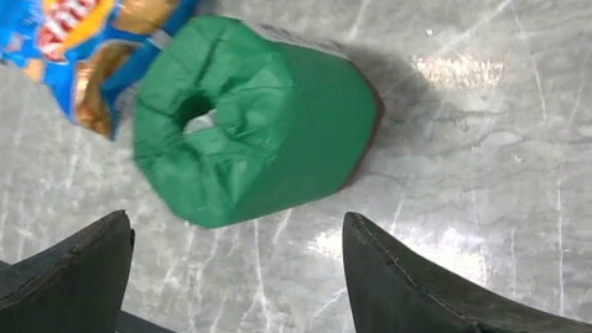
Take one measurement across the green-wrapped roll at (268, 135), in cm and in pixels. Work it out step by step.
Real size ~ 14.0 cm
Opposite edges: (136, 98), (358, 160)
Size in pixels = sqrt((358 - 136)**2 + (160 - 98)**2) = 230 px
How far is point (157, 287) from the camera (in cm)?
46.8
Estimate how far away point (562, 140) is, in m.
0.252
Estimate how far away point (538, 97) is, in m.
0.258
